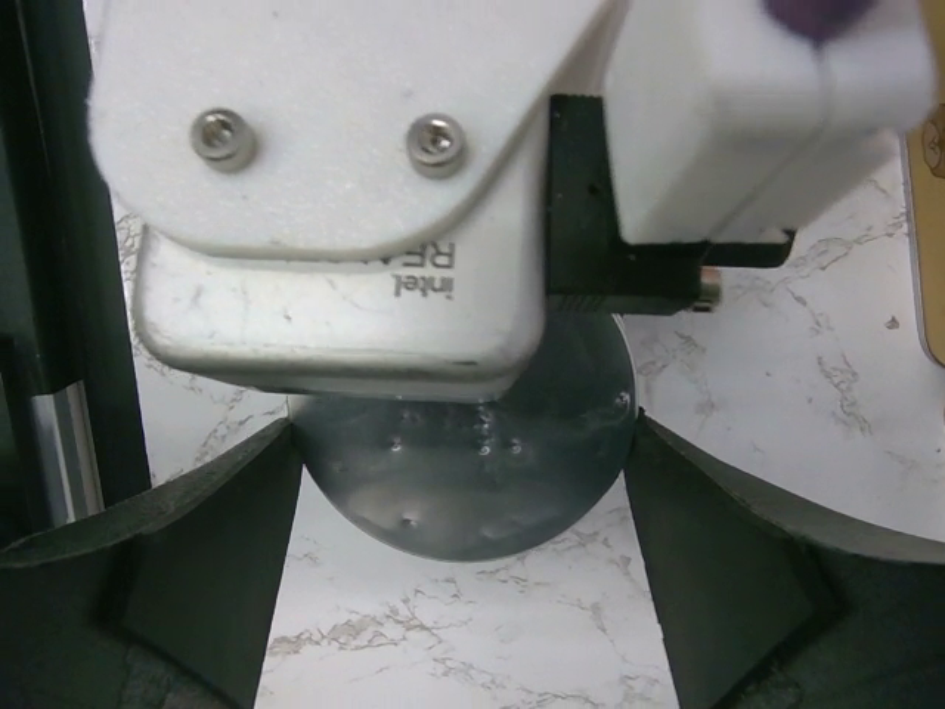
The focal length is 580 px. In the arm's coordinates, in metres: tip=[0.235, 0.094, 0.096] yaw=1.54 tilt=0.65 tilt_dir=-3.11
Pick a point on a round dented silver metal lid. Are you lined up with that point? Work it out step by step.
Round dented silver metal lid: pixel (445, 480)
Spot straight below the gripper: (462, 436)
Gap right in the image: about -0.004 m
Gap up in the image: about -0.007 m
Image right, in the arm's axes = (cos(yaw), sin(yaw)) = (cos(1.54), sin(1.54)) = (0.031, 1.000)
Image up, in the arm's axes = (-sin(yaw), cos(yaw)) = (-1.000, 0.031)
Move = gap right * image right + gap up * image up = -0.004 * (0.031, 1.000) + (-0.007) * (-1.000, 0.031) = (0.007, -0.004) m
Goal = tip + move = (0.235, 0.094) + (0.007, -0.004) = (0.242, 0.090) m
Length of the move = sqrt(0.007^2 + (-0.004)^2) = 0.008 m
Lined up (within 0.02 m)? 0.008 < 0.02, so yes
